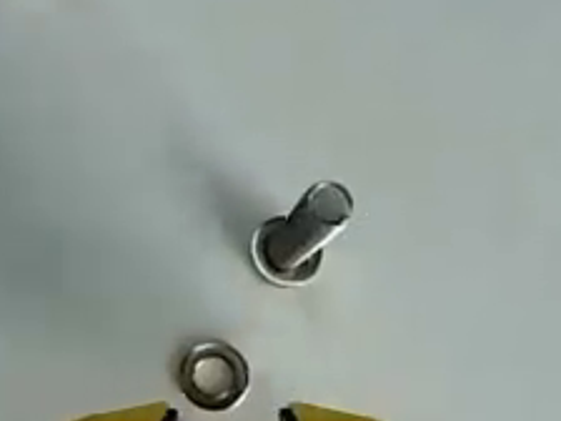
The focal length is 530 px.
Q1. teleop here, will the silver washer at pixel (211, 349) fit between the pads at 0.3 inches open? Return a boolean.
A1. False

